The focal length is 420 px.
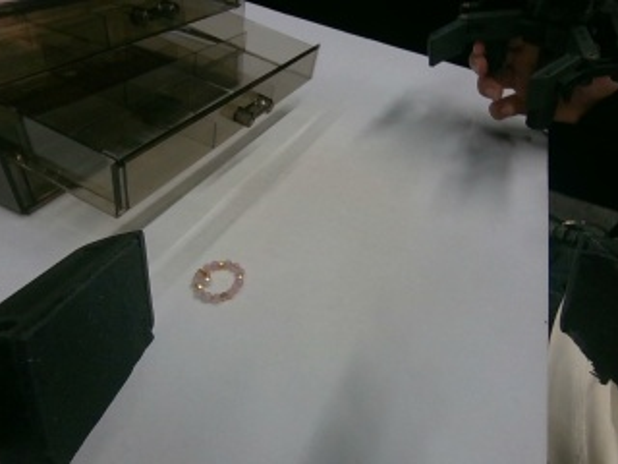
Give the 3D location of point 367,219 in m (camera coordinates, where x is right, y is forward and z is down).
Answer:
(0.040, 0.280, -0.008)

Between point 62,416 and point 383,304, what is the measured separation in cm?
18.4

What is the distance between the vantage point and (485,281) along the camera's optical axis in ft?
0.837

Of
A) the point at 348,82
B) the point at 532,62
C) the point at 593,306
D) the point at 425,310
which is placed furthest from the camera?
the point at 348,82

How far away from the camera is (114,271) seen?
7.6cm

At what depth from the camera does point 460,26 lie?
33.5cm

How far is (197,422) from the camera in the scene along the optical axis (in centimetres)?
16.7

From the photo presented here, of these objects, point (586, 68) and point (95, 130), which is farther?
point (586, 68)

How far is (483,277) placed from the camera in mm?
258

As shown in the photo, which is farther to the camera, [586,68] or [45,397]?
[586,68]

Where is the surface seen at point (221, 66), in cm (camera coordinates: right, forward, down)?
(-7.2, 34.4, -13.6)

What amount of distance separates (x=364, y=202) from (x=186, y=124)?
133 mm

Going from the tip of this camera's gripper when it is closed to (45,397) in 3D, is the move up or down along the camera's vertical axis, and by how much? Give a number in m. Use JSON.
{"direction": "down", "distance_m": 0.017}

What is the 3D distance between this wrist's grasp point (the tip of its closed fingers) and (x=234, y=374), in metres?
0.102

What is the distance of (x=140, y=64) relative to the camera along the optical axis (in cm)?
26.5

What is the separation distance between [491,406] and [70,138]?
22.9 cm

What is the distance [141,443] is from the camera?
15.8 centimetres

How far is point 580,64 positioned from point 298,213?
212 mm

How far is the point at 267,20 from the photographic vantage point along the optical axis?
55.6cm

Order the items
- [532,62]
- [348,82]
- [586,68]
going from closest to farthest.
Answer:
[586,68]
[532,62]
[348,82]

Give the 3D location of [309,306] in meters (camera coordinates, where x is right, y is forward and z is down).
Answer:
(0.001, 0.219, 0.039)

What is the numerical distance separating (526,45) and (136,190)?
34.2 centimetres

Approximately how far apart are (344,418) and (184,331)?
0.271 ft

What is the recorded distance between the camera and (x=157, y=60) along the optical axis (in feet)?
0.908

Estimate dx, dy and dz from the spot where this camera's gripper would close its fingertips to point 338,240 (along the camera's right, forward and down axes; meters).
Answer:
(0.006, 0.148, -0.001)

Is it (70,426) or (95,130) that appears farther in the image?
(95,130)

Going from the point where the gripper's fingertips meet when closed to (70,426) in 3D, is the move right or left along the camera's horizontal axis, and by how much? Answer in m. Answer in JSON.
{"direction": "left", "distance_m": 0.048}
